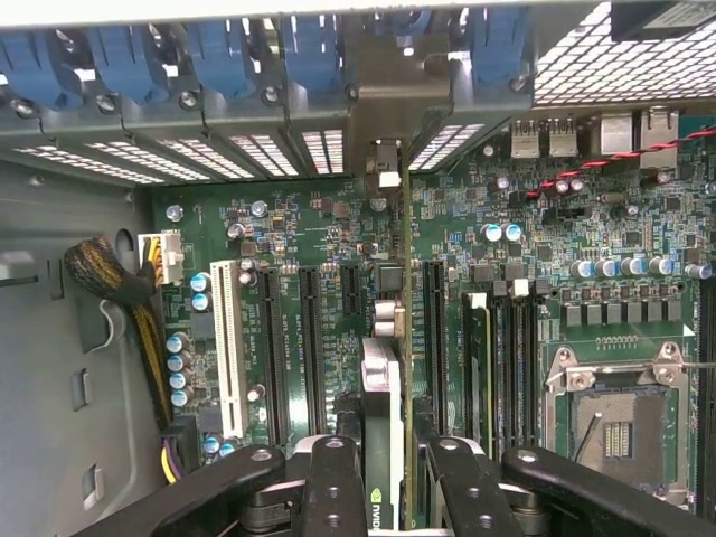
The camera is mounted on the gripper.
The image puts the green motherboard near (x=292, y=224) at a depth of 21.8 centimeters.
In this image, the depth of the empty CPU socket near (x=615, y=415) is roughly 22.7 centimeters.
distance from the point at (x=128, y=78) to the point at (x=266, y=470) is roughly 8.9 centimeters
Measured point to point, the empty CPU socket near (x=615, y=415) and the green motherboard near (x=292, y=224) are 19.4 centimeters apart.
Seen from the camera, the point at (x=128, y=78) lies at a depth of 9.6 centimeters.
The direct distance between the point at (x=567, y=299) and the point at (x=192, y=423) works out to 19.9 centimeters.
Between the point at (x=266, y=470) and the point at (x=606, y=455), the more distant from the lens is the point at (x=606, y=455).
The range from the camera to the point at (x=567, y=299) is 22.3 centimeters.
